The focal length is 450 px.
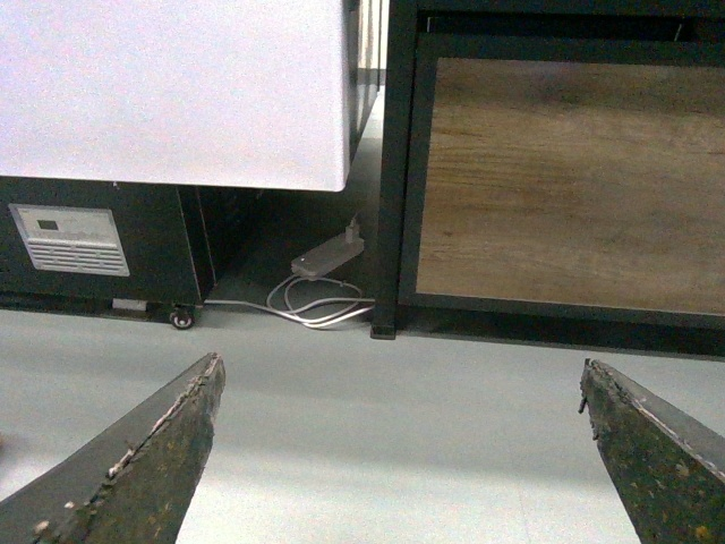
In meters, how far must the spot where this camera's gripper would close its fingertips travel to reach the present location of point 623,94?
0.725

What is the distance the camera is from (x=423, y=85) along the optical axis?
67.5 cm

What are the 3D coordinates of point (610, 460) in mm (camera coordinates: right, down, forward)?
(50, 37, 89)

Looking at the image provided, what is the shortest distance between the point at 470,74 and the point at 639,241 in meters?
0.416

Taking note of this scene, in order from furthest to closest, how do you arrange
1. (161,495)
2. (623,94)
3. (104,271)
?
(104,271), (623,94), (161,495)

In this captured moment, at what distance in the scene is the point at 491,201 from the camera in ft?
2.445

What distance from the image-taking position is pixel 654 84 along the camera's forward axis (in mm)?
639

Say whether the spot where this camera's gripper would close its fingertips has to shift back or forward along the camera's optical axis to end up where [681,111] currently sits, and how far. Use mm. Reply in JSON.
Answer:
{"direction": "forward", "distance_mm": 555}

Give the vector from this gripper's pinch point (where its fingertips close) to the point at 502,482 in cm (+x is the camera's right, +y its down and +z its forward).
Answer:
(20.6, 29.3, 58.3)

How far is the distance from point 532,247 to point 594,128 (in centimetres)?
21.5

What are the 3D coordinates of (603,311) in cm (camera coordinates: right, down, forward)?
(46.1, 6.6, 85.6)

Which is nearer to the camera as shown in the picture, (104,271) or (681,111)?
(681,111)

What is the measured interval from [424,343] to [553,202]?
0.377 m

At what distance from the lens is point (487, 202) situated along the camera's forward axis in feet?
2.453

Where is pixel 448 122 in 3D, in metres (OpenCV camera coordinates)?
(0.135, -0.240, 0.704)

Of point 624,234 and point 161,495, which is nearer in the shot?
point 161,495

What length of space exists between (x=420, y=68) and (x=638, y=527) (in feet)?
2.226

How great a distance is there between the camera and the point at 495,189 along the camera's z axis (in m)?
0.735

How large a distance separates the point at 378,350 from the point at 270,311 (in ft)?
0.856

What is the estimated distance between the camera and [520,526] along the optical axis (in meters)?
0.627

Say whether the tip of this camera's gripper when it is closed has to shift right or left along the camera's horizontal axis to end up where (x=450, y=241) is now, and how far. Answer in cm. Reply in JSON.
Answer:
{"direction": "right", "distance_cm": 14.8}

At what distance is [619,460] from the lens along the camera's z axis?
8.7 cm

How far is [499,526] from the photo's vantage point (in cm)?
63.0

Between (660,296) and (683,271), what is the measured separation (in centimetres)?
6.0

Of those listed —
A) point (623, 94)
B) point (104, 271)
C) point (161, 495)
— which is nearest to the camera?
point (161, 495)

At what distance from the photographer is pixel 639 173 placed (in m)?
0.713
